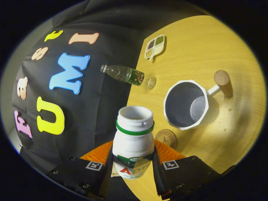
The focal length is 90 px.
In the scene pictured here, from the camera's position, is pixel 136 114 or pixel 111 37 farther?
pixel 111 37

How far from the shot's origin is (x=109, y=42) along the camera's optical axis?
0.671 metres

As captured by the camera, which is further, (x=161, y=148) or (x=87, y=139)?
(x=87, y=139)

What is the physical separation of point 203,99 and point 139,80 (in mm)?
258

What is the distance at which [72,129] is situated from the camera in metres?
0.538

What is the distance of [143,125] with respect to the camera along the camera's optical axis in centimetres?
8.6

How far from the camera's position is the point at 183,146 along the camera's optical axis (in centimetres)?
21.3

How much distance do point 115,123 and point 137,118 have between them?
24.41 inches

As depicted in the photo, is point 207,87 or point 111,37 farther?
point 111,37

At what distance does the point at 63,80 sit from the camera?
20.80 inches

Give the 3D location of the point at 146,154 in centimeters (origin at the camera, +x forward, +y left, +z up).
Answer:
(9.0, -1.4, -7.4)

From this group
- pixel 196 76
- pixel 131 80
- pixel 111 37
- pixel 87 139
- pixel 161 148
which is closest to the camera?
pixel 161 148

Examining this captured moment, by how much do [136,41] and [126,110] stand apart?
3.232ft

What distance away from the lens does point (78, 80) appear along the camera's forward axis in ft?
1.914

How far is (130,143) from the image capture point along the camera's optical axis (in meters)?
0.088

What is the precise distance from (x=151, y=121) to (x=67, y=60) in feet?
2.676

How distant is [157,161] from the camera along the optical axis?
0.075 metres

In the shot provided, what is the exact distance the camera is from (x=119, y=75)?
32.3cm

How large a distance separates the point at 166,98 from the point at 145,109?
8.1 centimetres

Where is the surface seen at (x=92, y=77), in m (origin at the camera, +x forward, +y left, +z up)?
(0.625, 0.315, 0.198)

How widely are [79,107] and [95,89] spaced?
0.193 meters

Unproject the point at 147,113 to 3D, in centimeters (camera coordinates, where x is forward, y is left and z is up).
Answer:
(10.4, -1.5, -1.7)

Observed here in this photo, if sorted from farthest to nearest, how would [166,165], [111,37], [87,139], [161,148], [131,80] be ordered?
[111,37], [87,139], [131,80], [161,148], [166,165]
